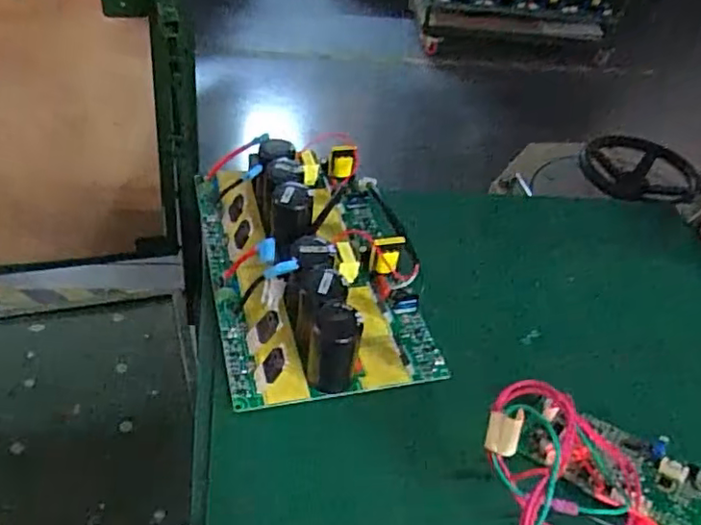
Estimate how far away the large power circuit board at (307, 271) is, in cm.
44.3
